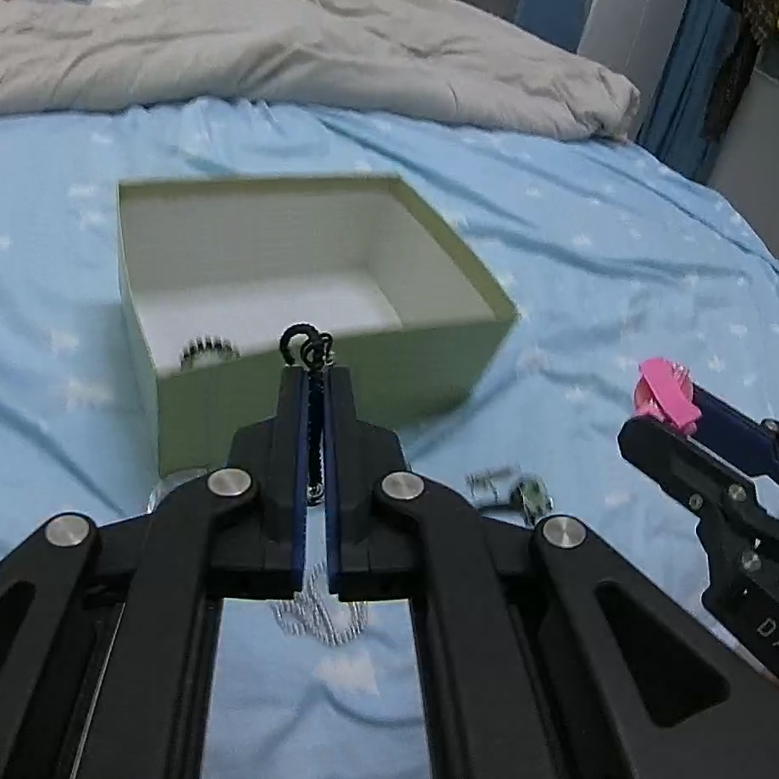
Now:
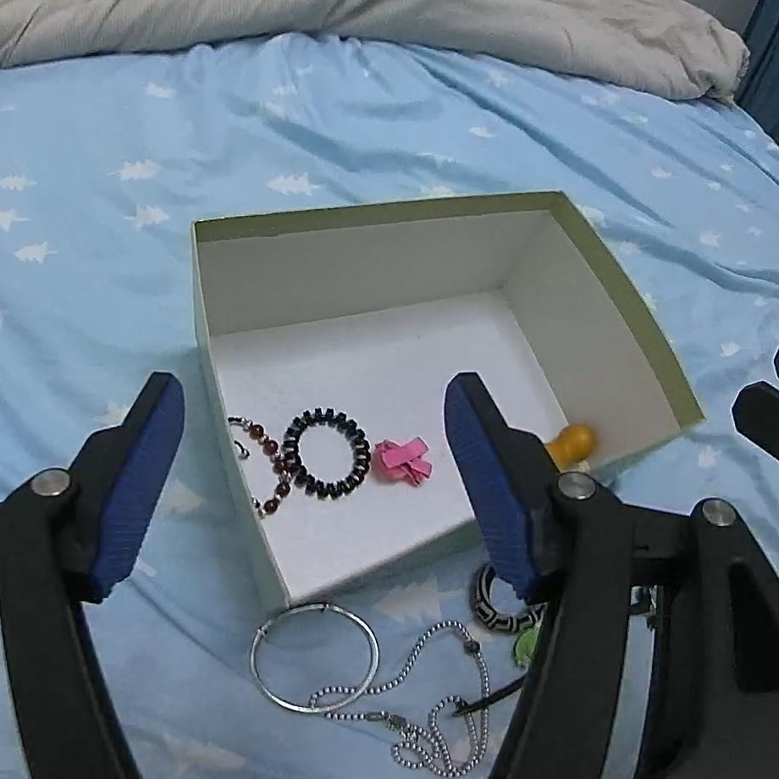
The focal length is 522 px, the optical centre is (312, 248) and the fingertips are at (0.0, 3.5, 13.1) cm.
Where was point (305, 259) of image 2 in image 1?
[197, 222]
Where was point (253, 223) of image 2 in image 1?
[159, 189]
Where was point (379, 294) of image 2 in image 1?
[260, 261]
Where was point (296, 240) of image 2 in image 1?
[192, 208]
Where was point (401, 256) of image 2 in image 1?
[273, 227]
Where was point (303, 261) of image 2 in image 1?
[196, 224]
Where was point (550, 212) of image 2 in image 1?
[394, 196]
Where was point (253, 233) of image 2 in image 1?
[160, 198]
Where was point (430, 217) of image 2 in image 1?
[297, 194]
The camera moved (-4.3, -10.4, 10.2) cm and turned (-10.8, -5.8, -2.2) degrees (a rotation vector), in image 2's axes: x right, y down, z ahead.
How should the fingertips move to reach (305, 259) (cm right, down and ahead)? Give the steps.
Same point in image 1: (197, 222)
Lens distortion: small
Corrected for the turn = (197, 222) rotated by (10.8, 5.8, 2.2) degrees = (252, 119)
Disparity in y = 119 - 259 = -140 px
Pixels from centre = 119 - 248 = -129 px
Depth = (focal length × move down - pixels from centre × move ahead) / disparity = (522 × (-10.4) - (-129) × 10.2) / (-140) = (-5428.8 - (-1315.8)) / (-140) = -4113 / (-140) = 29.4 cm
Right of the camera = (x - centre x) × depth / focal length = (305 - 312) × 29.4 / 522 = -0.4 cm
Down from the camera = (y - centre y) × depth / focal length = (259 - 248) × 29.4 / 522 = 0.6 cm
From the fingertips = (right, down, depth) - fingertips = (-0.4, 0.6, 29.4) - (0.0, 3.5, 13.1) = (-0.4, -2.9, 16.3) cm
Is that point where the fingertips would close? no
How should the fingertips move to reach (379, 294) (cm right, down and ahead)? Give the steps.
Same point in image 1: (260, 261)
Lens distortion: small
Corrected for the turn = (260, 261) rotated by (10.8, 5.8, 2.2) degrees = (314, 161)
Disparity in y = 161 - 294 = -133 px
Pixels from centre = 161 - 248 = -87 px
Depth = (focal length × move down - pixels from centre × move ahead) / disparity = (522 × (-10.4) - (-87) × 10.2) / (-133) = (-5428.8 - (-887.4)) / (-133) = -4541.4 / (-133) = 34.1 cm
Right of the camera = (x - centre x) × depth / focal length = (379 - 312) × 34.1 / 522 = 4.4 cm
Down from the camera = (y - centre y) × depth / focal length = (294 - 248) × 34.1 / 522 = 3.0 cm
From the fingertips = (right, down, depth) - fingertips = (4.4, 3.0, 34.1) - (0.0, 3.5, 13.1) = (4.4, -0.5, 21.0) cm
Is that point where the fingertips would close? no
